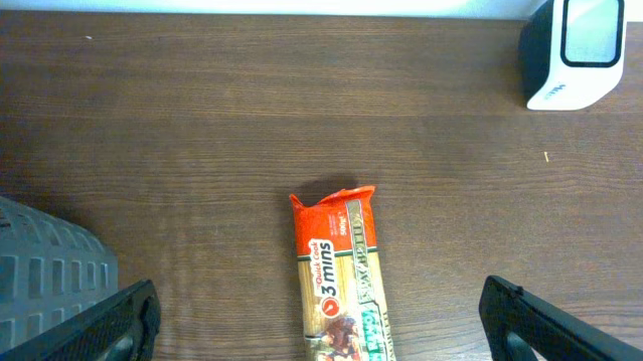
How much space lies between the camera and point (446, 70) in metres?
0.432

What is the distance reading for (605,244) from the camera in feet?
1.268

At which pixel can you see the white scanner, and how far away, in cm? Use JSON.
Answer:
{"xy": [571, 44], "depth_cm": 37.1}

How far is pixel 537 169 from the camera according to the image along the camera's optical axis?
405 mm

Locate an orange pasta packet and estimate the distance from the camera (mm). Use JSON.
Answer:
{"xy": [336, 276], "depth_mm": 321}

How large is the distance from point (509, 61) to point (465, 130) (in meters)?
0.129

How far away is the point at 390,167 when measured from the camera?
0.393 m

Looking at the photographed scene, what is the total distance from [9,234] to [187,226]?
0.171m

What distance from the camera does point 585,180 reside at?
406 millimetres

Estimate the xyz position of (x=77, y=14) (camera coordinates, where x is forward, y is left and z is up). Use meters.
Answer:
(0.417, 0.313, 0.214)

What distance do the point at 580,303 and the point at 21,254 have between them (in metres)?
0.515

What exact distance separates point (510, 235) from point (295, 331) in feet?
0.885

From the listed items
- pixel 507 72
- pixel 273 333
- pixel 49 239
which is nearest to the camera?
pixel 49 239

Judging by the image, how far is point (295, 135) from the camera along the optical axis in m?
0.395

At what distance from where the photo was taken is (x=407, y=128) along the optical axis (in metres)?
0.408

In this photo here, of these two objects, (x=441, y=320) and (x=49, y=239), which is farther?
(x=441, y=320)

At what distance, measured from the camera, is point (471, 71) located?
435 mm

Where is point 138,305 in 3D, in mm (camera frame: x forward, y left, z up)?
(84, 48, -32)

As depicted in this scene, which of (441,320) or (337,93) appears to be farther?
(337,93)
